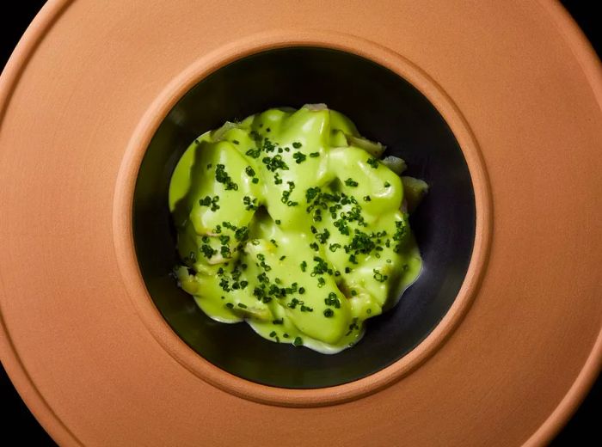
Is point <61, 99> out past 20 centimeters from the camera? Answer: Yes.
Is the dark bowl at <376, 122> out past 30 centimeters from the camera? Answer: Yes.
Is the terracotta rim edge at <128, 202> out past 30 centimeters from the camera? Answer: Yes.
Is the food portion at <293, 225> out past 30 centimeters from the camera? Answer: Yes.
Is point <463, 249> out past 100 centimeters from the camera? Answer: No.
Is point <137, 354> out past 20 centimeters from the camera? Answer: Yes.
